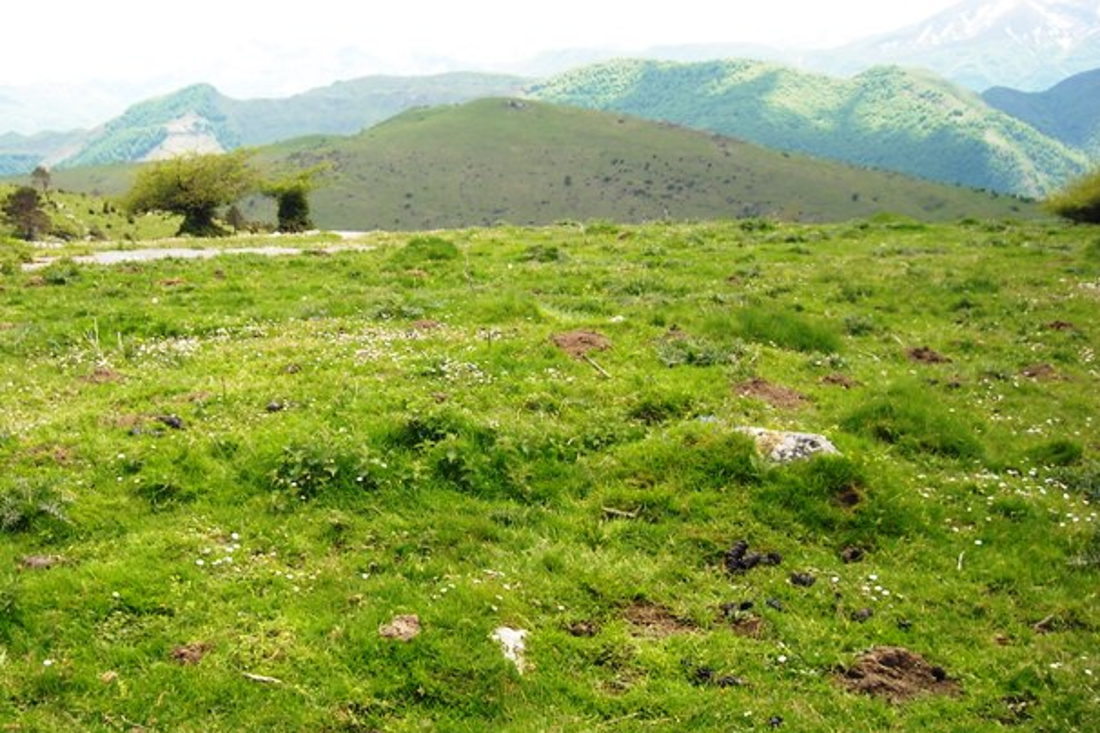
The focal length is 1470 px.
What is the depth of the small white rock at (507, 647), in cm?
482.0
